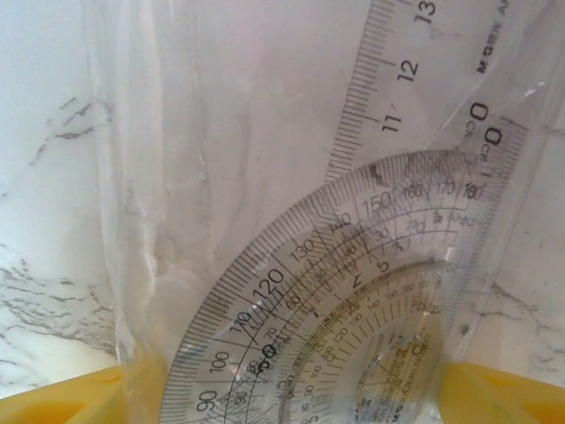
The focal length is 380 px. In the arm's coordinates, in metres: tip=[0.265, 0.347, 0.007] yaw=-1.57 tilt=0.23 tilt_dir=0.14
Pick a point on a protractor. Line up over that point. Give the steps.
Protractor: pixel (311, 318)
Going straight down, the gripper lands at: (303, 377)
Offset right in the picture ≈ 0.003 m
Offset up in the picture ≈ 0.020 m
Picture right, in the arm's axes = (cos(yaw), sin(yaw)) = (cos(-1.57), sin(-1.57)) = (0.001, -1.000)
Picture up, in the arm's axes = (-sin(yaw), cos(yaw)) = (1.000, 0.001)
Move = offset right · picture right + offset up · picture up = 0.003 · (0.001, -1.000) + 0.020 · (1.000, 0.001) = (0.020, -0.003) m
Target = tip + move = (0.265, 0.347) + (0.020, -0.003) = (0.285, 0.344) m
Length of the move = √(0.020² + (-0.003)²) = 0.02022 m
Lined up to begin with (within 0.02 m)? 0.02022 ≥ 0.02, so no
